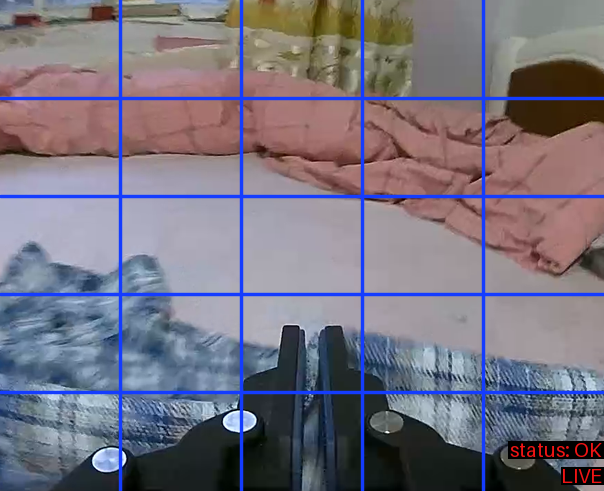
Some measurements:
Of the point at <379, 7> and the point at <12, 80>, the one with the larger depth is the point at <379, 7>.
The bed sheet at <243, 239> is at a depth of 58.1 cm.
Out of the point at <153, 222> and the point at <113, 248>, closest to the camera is the point at <113, 248>.
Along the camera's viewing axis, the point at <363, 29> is 109.5 cm out.
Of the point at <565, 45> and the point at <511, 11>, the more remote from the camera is the point at <511, 11>.
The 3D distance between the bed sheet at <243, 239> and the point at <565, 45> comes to 117.3 cm.
